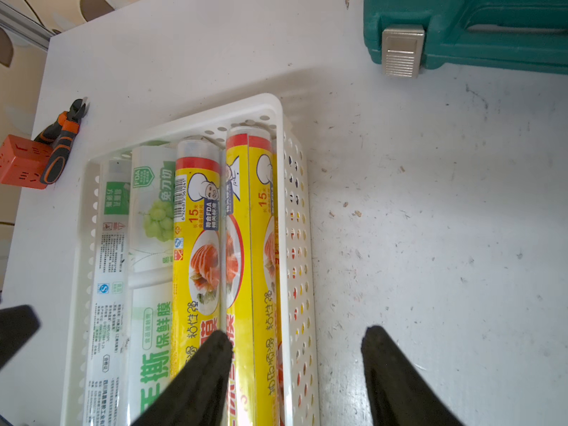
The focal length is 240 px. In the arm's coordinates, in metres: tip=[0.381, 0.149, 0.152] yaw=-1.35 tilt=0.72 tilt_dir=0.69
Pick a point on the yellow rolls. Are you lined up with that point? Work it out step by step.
Yellow rolls: at (196, 239)
Spot straight below the gripper: (347, 292)
Offset right in the picture ~ -0.119 m
Offset up in the picture ~ 0.044 m
Picture right, in the arm's axes = (cos(yaw), sin(yaw)) = (cos(-1.35), sin(-1.35)) = (0.219, -0.976)
Picture up, in the arm's axes = (-sin(yaw), cos(yaw)) = (0.976, 0.219)
Move = offset right * picture right + offset up * picture up = -0.119 * (0.219, -0.976) + 0.044 * (0.976, 0.219) = (0.017, 0.126) m
New position = tip + move = (0.381, 0.149) + (0.017, 0.126) = (0.398, 0.275) m
Distance to move = sqrt(0.017**2 + 0.126**2) = 0.127 m
Lined up (within 0.02 m)? 0.127 >= 0.02, so no
